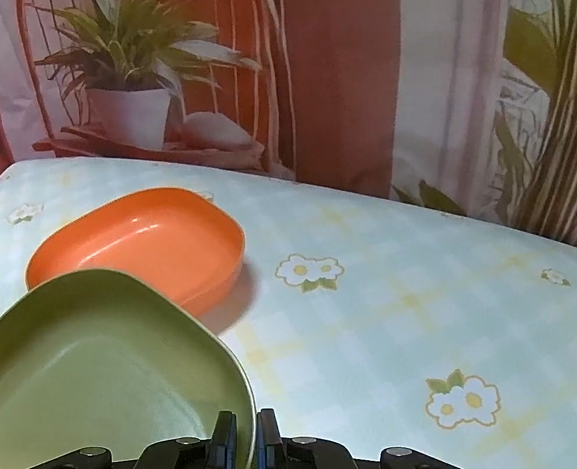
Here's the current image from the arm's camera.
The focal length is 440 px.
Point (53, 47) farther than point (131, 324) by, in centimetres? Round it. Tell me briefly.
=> From the camera, point (53, 47) is more distant than point (131, 324) by 34 centimetres.
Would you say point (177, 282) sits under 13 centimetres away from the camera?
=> No.
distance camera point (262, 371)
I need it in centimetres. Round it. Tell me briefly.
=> Measured from the camera, point (262, 371) is 24 centimetres away.
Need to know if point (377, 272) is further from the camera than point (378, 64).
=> No.
